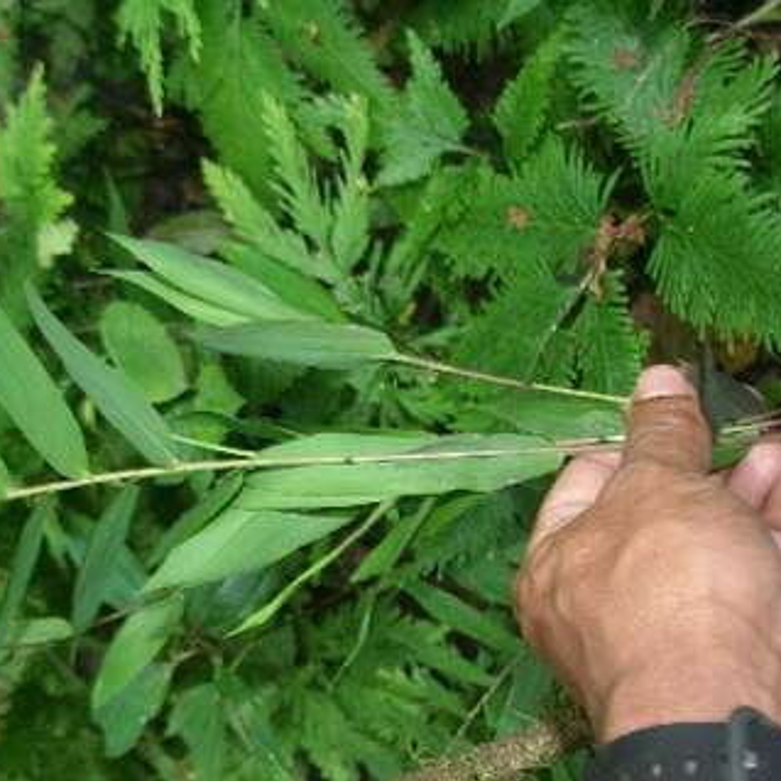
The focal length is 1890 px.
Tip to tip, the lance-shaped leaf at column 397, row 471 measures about 7.9 cm.
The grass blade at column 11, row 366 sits 46.9 cm from the camera.
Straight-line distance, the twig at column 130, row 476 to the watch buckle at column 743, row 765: 17.2 cm.
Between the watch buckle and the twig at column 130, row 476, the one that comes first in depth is the watch buckle.
